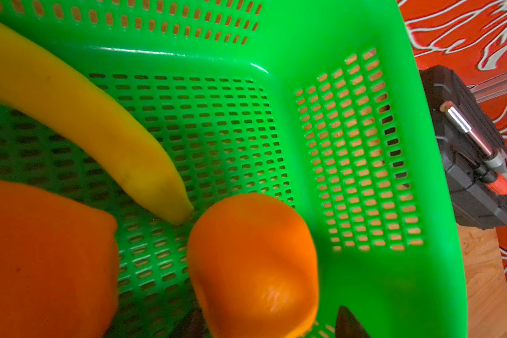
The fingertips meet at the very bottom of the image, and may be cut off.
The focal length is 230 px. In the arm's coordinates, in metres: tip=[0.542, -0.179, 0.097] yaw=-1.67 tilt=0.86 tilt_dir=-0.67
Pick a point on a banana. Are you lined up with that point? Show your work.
Banana: pixel (35, 83)
Going straight down, the gripper lands at: (265, 321)
Offset right in the image: about -0.089 m
Offset up in the image: about 0.089 m
Image right, in the arm's axes = (cos(yaw), sin(yaw)) = (cos(-1.67), sin(-1.67)) = (-0.099, -0.995)
Image up, in the arm's axes = (-sin(yaw), cos(yaw)) = (0.995, -0.099)
Move = offset right * image right + offset up * image up = -0.089 * (-0.099, -0.995) + 0.089 * (0.995, -0.099) = (0.097, 0.080) m
Target = tip + move = (0.542, -0.179) + (0.097, 0.080) = (0.639, -0.099) m
Length of the move = sqrt(0.097^2 + 0.080^2) = 0.126 m
Lined up (within 0.02 m)? 0.126 >= 0.02, so no
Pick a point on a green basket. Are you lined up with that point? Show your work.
Green basket: pixel (272, 86)
Going straight down, the gripper lands at: (265, 321)
Offset right in the image: about 0.045 m
Offset up in the image: about 0.154 m
Image right, in the arm's axes = (cos(yaw), sin(yaw)) = (cos(-1.67), sin(-1.67)) = (-0.099, -0.995)
Image up, in the arm's axes = (-sin(yaw), cos(yaw)) = (0.995, -0.099)
Move = offset right * image right + offset up * image up = 0.045 * (-0.099, -0.995) + 0.154 * (0.995, -0.099) = (0.149, -0.060) m
Target = tip + move = (0.542, -0.179) + (0.149, -0.060) = (0.691, -0.239) m
Length of the move = sqrt(0.149^2 + (-0.060)^2) = 0.161 m
Lined up (within 0.02 m)? 0.161 >= 0.02, so no
